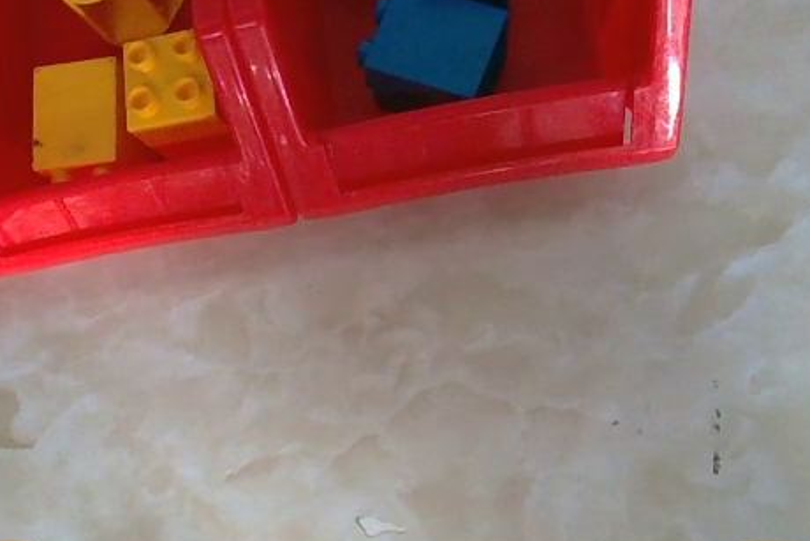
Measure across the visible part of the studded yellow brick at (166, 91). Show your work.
Physical span ≈ 3.5 cm
Edge pixels: (151, 38), (181, 143)
Apparent span = √((181 - 151)² + (143 - 38)²) = 109 px
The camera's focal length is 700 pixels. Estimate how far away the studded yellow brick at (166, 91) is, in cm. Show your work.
Distance = focal length · physical span / apparent span = 700 · 3.5 / 109 = 22.5 cm
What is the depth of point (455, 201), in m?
0.248
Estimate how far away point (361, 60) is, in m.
0.228
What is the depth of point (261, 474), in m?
0.248
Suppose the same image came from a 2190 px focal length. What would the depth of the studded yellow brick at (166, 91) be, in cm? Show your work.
Distance = focal length · physical span / apparent span = 2190 · 3.5 / 109 = 70.3 cm
